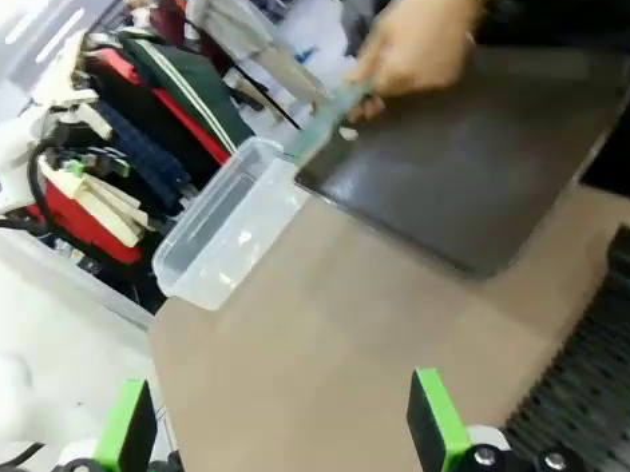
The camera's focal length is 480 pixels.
Input: What distance separates the spot at (60, 74) from the camera, in feet?
Output: 6
Input: Which lies at the greater depth: the spot at (389, 395) or the spot at (99, 371)?
Output: spot at (99, 371)
Input: Distance, the spot at (31, 10) to the spot at (60, 74), in feet?
Output: 11
Input: depth from camera for the spot at (325, 383)
Answer in feet.
Output: 2
Input: I need to know: is the spot at (6, 31) over 20 feet from the camera? Return a boolean.
Output: false
Input: how far away is the spot at (31, 10) from the camera in this shot
Answer in feet.
Output: 13
Input: Compute the norm of the vector from the spot at (388, 330) to the spot at (99, 371). Answer in feet.
Output: 6
Input: is the camera less than 3 feet away from the spot at (388, 330)
Return a boolean.
Output: true
